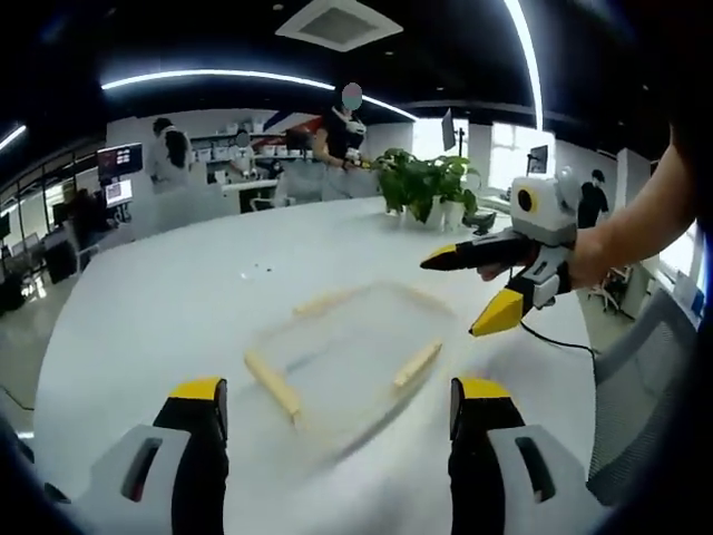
Need the farther of pixel (270, 399) and pixel (212, 132) from the camera.
=> Pixel (212, 132) is more distant.
In terms of distance from the camera, does pixel (534, 263) exceed pixel (530, 333)? True or false?
=> false
farther from camera: pixel (362, 187) than pixel (539, 182)? True or false?
=> true
Depth estimate for pixel (534, 303), please.
=> It's about 6.0 inches away.
Give the 3D distance separating pixel (270, 399) and pixel (539, 182).
=> It comes to 13.4 inches.
